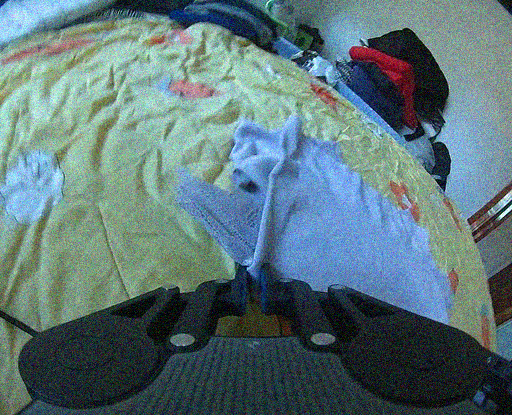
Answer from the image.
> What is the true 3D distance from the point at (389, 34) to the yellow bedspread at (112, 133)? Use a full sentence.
distance from the point at (389, 34) to the yellow bedspread at (112, 133) is roughly 201.1 cm
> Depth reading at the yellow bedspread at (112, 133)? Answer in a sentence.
The distance from the camera to the yellow bedspread at (112, 133) comes out to 17.9 cm.
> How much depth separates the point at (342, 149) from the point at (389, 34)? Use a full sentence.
The camera's distance to the point at (389, 34) is greater than its distance to the point at (342, 149) by 82.4 cm.
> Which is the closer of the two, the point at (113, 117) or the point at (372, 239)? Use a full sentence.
From the camera's viewpoint, the closer of the point at (113, 117) and the point at (372, 239) is the point at (113, 117).
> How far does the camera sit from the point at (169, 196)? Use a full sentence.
The point at (169, 196) has a depth from the camera of 17.6 cm.
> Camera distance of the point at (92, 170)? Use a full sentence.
The range from the camera to the point at (92, 170) is 15.2 cm.
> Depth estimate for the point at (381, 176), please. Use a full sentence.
From where the picture was taken, the point at (381, 176) is about 40.0 cm away.
